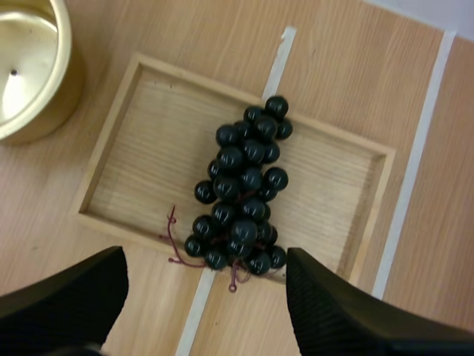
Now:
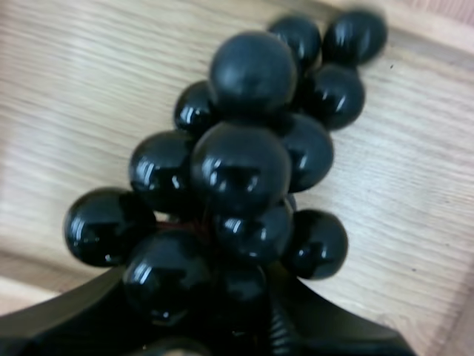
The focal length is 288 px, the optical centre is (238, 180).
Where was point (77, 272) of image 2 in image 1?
[147, 232]
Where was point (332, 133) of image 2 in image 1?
[280, 165]
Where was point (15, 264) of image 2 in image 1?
[117, 224]
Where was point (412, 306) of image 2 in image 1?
[324, 256]
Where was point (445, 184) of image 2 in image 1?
[333, 191]
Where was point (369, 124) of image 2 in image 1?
[297, 162]
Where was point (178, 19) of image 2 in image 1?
[214, 113]
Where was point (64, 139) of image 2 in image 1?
[154, 161]
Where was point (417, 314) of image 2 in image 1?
[327, 260]
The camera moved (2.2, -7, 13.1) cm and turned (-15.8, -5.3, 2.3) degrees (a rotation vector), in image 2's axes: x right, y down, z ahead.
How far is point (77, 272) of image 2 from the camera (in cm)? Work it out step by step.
Match in image 1: (147, 232)
Lens distortion: small
Corrected for the turn = (147, 232) rotated by (15.8, 5.3, -2.3) degrees = (177, 155)
Parallax in y = 155 - 272 = -117 px
Pixels from centre = 155 - 180 = -25 px
Depth = (focal length * move down - pixels from centre * move ahead) / parallax = (288 * (-7) - (-25) * 13.1) / (-117) = (-2016 - (-327.5)) / (-117) = -1688.5 / (-117) = 14.4 cm
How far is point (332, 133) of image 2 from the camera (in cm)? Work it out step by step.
Match in image 1: (280, 165)
Lens distortion: small
Corrected for the turn = (280, 165) rotated by (15.8, 5.3, -2.3) degrees = (309, 79)
Parallax in y = 79 - 133 = -54 px
Pixels from centre = 79 - 180 = -101 px
Depth = (focal length * move down - pixels from centre * move ahead) / parallax = (288 * (-7) - (-101) * 13.1) / (-54) = (-2016 - (-1323.1)) / (-54) = -692.9 / (-54) = 12.8 cm
